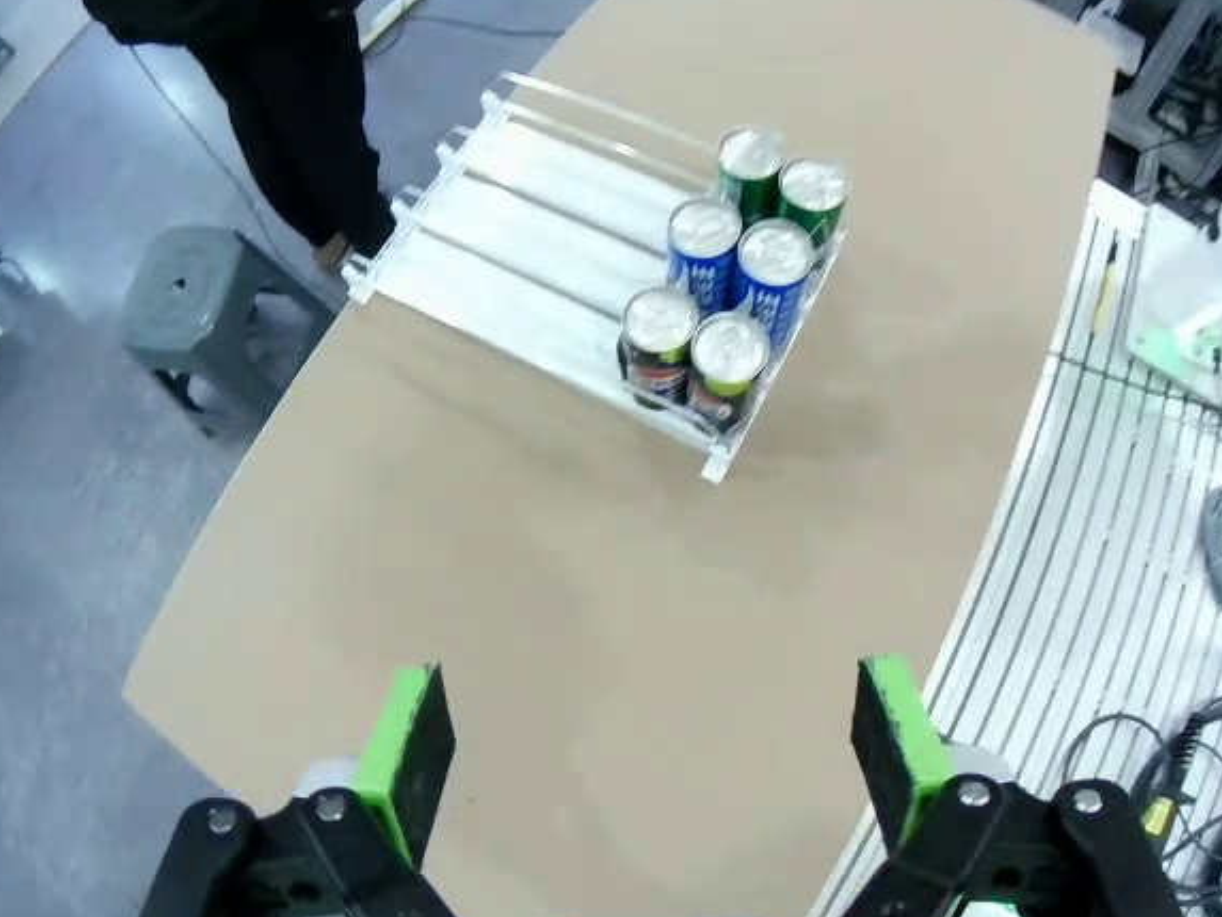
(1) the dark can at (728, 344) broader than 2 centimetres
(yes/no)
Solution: Yes
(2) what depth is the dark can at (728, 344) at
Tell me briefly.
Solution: Maybe 51 centimetres.
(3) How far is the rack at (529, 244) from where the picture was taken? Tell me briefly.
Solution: Maybe 68 centimetres.
